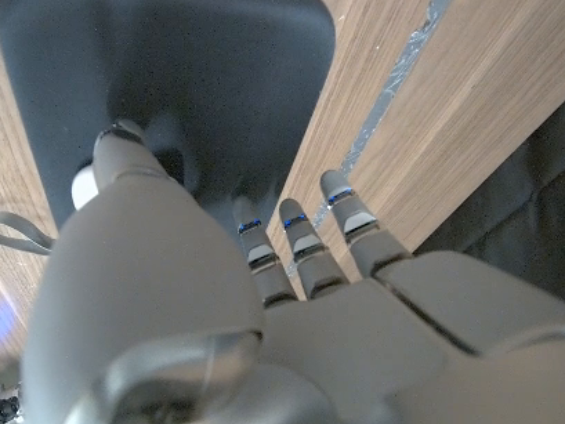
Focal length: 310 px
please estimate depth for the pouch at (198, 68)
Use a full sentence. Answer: The distance between the lens and the pouch at (198, 68) is 13.2 cm.
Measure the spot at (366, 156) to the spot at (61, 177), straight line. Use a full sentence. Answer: Measured in 3D, the distance from the spot at (366, 156) to the spot at (61, 177) is 29.8 cm.
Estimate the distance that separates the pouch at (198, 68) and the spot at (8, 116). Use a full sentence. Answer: The direct distance between the pouch at (198, 68) and the spot at (8, 116) works out to 14.2 cm.
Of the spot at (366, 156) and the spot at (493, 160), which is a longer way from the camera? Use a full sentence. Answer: Comparing the spot at (493, 160) and the spot at (366, 156), the more distant object is the spot at (493, 160).
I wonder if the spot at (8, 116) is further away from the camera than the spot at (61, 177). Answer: yes
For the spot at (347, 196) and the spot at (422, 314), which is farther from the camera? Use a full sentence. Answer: Of the spot at (347, 196) and the spot at (422, 314), the more remote from the camera is the spot at (347, 196).
